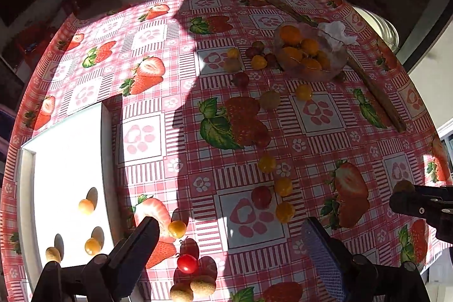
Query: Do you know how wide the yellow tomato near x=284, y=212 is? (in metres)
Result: 0.022
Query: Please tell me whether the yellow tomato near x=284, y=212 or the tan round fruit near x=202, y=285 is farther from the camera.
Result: yellow tomato
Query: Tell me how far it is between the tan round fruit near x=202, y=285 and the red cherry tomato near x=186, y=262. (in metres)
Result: 0.030
